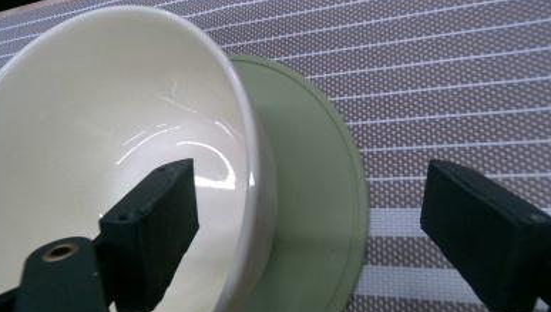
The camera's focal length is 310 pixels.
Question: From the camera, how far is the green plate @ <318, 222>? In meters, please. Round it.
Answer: The green plate @ <318, 222> sits about 0.13 m away.

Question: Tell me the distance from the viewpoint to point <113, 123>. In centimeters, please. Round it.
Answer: It's 15 cm away.

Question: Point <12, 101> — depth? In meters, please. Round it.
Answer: Around 0.12 m.

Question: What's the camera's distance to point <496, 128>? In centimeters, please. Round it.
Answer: 12 cm or so.

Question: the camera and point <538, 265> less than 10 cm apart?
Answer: Yes.

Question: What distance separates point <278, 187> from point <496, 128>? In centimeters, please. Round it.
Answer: Roughly 9 cm in a straight line.

